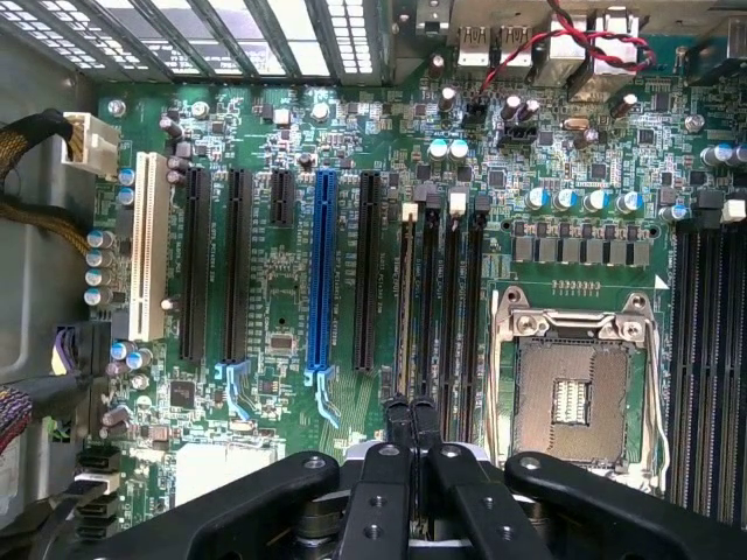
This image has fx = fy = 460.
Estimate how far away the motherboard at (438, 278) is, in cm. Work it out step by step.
Physical span ≈ 27.3 cm
Endpoints: (89, 301), (676, 264)
Span in pixels = sqrt((676 - 89)^2 + (301 - 264)^2) = 588 px
Depth = focal length * physical span / span in pixels = 460 * 27.3 / 588 = 21.4 cm
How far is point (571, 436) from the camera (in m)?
0.209
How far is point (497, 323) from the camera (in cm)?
21.0
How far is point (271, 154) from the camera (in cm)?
21.9
